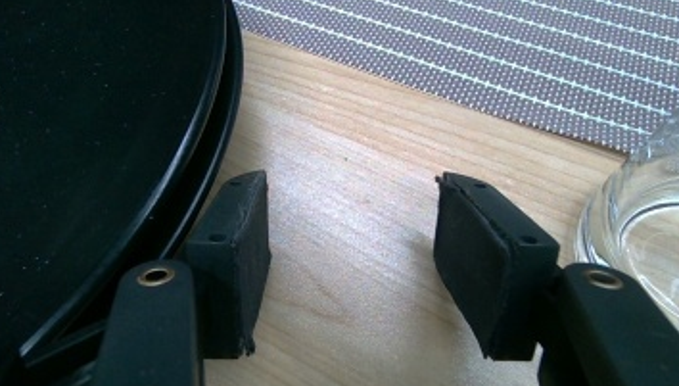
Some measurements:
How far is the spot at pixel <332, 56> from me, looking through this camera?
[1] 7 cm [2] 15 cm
2
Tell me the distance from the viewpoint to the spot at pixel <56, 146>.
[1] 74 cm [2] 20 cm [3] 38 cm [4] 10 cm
4
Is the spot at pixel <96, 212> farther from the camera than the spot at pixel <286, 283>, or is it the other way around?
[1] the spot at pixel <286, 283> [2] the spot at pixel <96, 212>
1
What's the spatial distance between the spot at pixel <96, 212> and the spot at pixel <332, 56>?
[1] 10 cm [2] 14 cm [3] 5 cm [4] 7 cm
1
